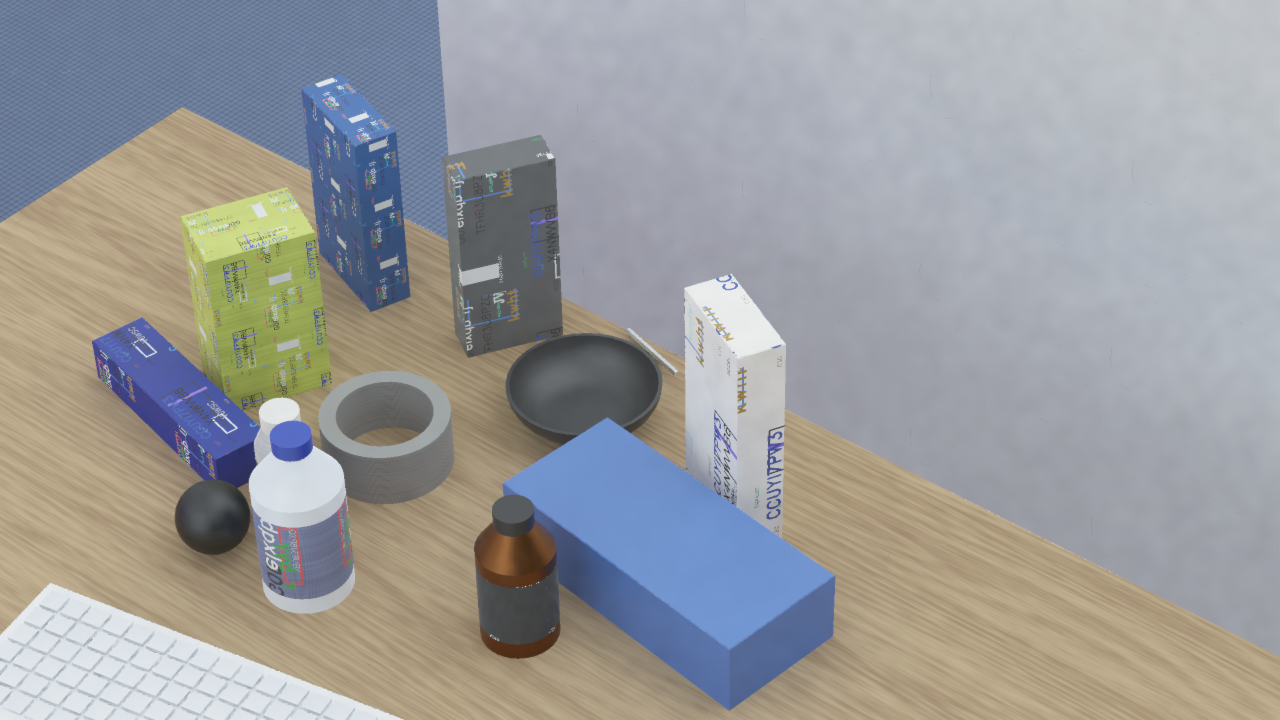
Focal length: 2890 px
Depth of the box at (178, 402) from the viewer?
About 2.26 metres.
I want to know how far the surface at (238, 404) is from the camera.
About 2.31 metres.
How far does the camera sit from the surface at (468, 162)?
About 2.26 metres.
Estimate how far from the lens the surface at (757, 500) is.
About 2.15 metres.
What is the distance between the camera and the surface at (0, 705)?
About 2.05 metres.
